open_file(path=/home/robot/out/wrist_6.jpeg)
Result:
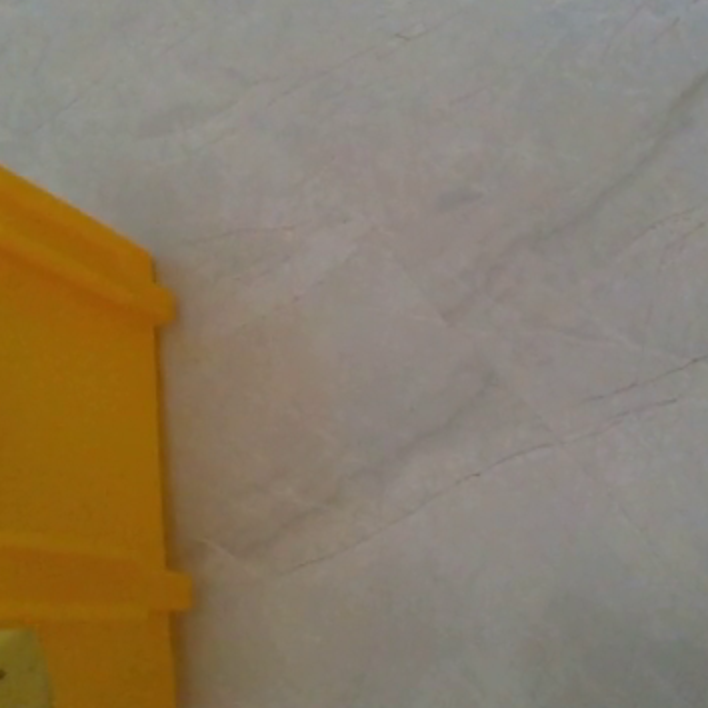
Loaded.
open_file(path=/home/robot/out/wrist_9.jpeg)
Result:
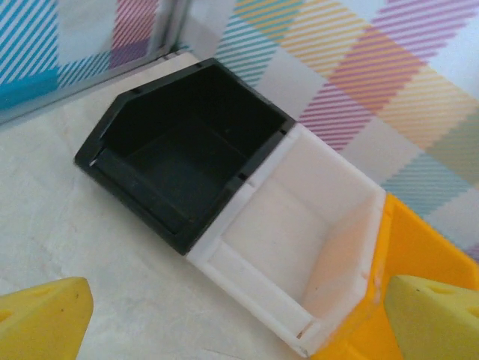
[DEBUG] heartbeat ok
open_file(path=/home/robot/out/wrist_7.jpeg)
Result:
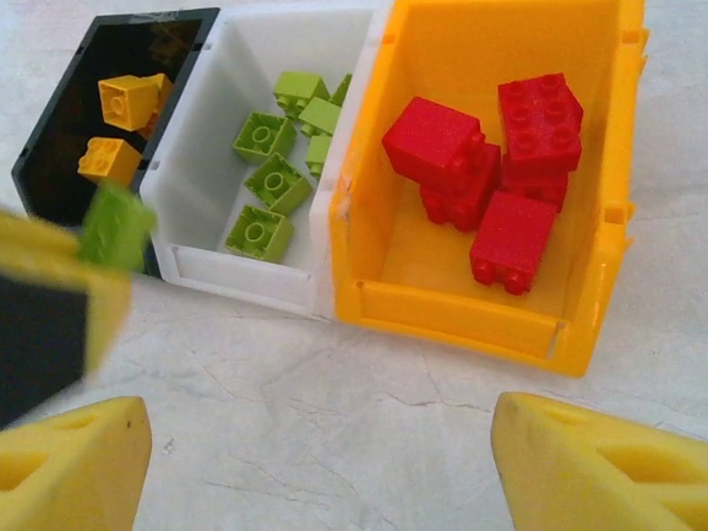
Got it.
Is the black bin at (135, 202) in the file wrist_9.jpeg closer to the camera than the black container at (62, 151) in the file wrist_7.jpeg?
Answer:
Yes.
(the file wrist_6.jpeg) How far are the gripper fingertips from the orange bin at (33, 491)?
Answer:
127 millimetres.
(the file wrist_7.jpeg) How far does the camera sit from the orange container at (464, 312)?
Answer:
222 millimetres.
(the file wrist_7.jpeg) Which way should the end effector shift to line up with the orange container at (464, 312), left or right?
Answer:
Right.
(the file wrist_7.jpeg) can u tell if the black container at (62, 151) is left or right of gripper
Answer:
Left.
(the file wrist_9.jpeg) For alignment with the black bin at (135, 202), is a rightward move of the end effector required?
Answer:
No.
